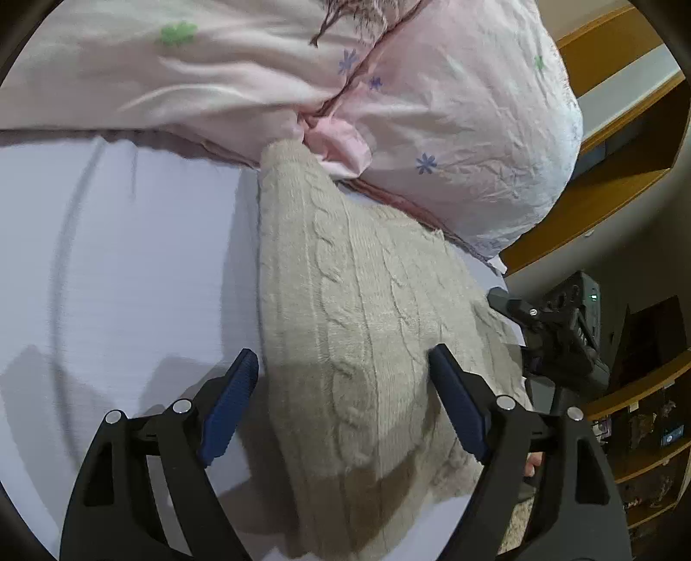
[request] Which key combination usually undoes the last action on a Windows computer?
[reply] Ctrl+Z
[request] what depth is the pale lilac bed sheet located at column 130, row 268 at
[reply] 9.3cm
[request] Which lies at the greater depth: pixel column 238, row 312 or pixel column 131, row 390?
[reply] Pixel column 238, row 312
[request] Distance, the pale lilac bed sheet located at column 130, row 268 to pixel column 238, row 312?
[reply] 5.9cm
[request] Measure how far pixel column 454, row 374 and pixel column 274, row 85 are from each other.
[reply] 18.8cm
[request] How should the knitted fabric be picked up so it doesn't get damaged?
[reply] Pinch it gently and avoid snagging the yarn.
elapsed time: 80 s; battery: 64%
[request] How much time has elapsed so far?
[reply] 80 seconds
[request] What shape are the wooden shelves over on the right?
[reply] Their edges look curved, though the wide-angle lens may be bending them.
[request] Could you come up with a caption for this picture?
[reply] A gripper reaches for a knitted garment lying on a bed.
